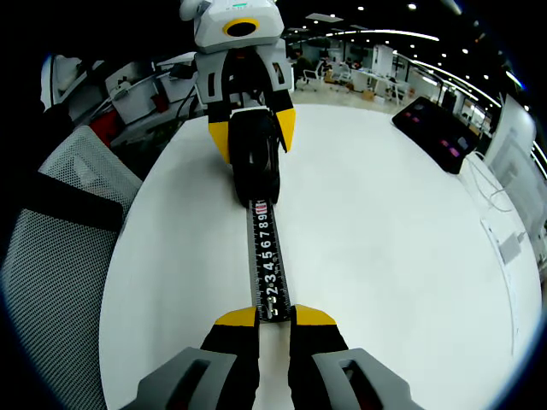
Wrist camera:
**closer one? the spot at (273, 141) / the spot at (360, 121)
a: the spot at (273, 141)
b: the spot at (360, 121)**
a

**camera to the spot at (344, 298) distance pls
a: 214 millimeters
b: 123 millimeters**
b

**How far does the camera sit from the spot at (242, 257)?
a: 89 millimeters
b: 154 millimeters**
b

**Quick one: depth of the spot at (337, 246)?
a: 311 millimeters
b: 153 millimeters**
b

